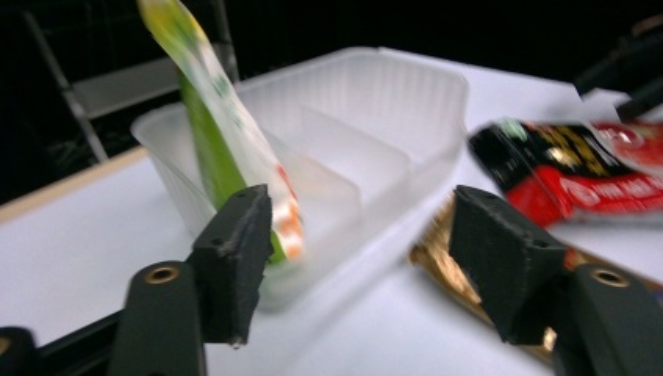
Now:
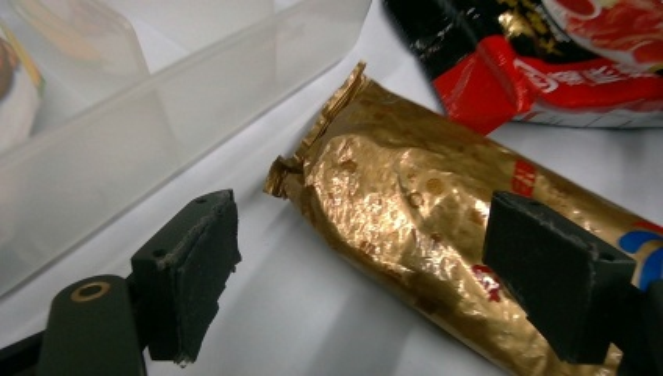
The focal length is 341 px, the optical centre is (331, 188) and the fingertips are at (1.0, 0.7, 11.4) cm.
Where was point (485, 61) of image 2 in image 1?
[538, 182]
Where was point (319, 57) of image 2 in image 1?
[430, 187]
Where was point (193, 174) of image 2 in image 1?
[364, 253]
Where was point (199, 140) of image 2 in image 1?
[371, 234]
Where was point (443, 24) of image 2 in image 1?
[508, 158]
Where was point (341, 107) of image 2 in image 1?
[446, 216]
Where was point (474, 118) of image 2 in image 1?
[534, 219]
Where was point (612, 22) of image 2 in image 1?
[654, 149]
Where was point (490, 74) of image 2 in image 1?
[542, 190]
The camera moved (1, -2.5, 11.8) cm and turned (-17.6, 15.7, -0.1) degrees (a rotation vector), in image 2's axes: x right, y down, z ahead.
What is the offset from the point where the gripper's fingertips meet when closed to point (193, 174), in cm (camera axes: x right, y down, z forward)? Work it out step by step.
In image 1: (364, 253)
Lens distortion: small
Corrected for the turn = (364, 253) rotated by (17.6, -15.7, 0.1) degrees = (269, 147)
Shift in x = 269 - 193 = 76 px
Pixels from centre = 269 - 331 = -62 px
Depth = (focal length × move right - pixels from centre × move ahead) / shift = (341 × 1 - (-62) × 11.8) / 76 = (341 - (-731.6)) / 76 = 1072.6 / 76 = 14.1 cm
Right of the camera = (x - centre x) × depth / focal length = (193 - 331) × 14.1 / 341 = -5.7 cm
Down from the camera = (y - centre y) × depth / focal length = (174 - 188) × 14.1 / 341 = -0.6 cm
From the fingertips = (right, down, depth) - fingertips = (-5.7, -0.6, 14.1) - (1.0, 0.7, 11.4) = (-6.7, -1.3, 2.7) cm
Would closing now pinch that exact spot? no
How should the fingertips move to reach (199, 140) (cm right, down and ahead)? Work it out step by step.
In image 1: (371, 234)
Lens distortion: small
Corrected for the turn = (371, 234) rotated by (17.6, -15.7, 0.1) degrees = (276, 128)
Shift in x = 276 - 199 = 77 px
Pixels from centre = 276 - 331 = -55 px
Depth = (focal length × move right - pixels from centre × move ahead) / shift = (341 × 1 - (-55) × 11.8) / 77 = (341 - (-649)) / 77 = 990 / 77 = 12.9 cm
Right of the camera = (x - centre x) × depth / focal length = (199 - 331) × 12.9 / 341 = -5.0 cm
Down from the camera = (y - centre y) × depth / focal length = (140 - 188) × 12.9 / 341 = -1.8 cm
From the fingertips = (right, down, depth) - fingertips = (-5.0, -1.8, 12.9) - (1.0, 0.7, 11.4) = (-6.0, -2.5, 1.5) cm
Would closing now pinch that exact spot? no
